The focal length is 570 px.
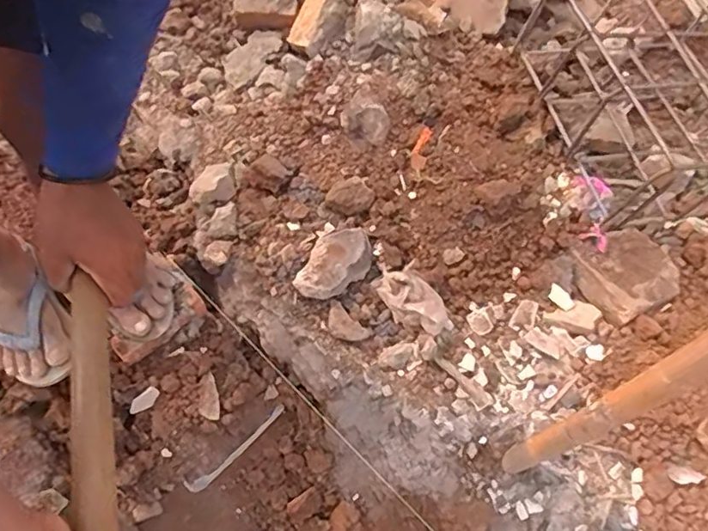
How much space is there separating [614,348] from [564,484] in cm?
21.6

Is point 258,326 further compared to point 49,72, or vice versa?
point 258,326

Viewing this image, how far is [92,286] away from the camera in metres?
0.51

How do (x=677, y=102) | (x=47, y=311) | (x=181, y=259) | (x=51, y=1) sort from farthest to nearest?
(x=677, y=102), (x=181, y=259), (x=47, y=311), (x=51, y=1)

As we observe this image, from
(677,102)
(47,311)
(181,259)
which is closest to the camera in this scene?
(47,311)

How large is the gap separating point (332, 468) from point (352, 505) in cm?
7.9

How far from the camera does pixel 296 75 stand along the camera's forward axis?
3.468 feet

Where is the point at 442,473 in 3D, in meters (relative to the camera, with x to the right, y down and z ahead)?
(0.137, 0.322, 0.883)

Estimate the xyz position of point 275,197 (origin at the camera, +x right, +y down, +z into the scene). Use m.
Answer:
(-0.137, -0.119, 0.978)

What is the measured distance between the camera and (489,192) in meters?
0.90

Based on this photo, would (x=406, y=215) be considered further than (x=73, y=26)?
Yes

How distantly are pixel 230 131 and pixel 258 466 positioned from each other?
0.61m

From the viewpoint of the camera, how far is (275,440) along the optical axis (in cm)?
99.4

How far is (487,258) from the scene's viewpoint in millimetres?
939

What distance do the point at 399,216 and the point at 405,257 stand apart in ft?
0.23

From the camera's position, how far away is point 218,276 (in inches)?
39.59

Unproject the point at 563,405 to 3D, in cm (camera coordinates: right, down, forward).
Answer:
(31.5, 21.1, 86.5)

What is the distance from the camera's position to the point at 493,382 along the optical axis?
89.6cm

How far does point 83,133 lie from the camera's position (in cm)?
45.8

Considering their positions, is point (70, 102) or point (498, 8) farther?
point (498, 8)

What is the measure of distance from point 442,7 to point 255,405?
855 mm

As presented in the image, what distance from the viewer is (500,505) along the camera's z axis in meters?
0.88

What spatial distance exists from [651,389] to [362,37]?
77.7 cm
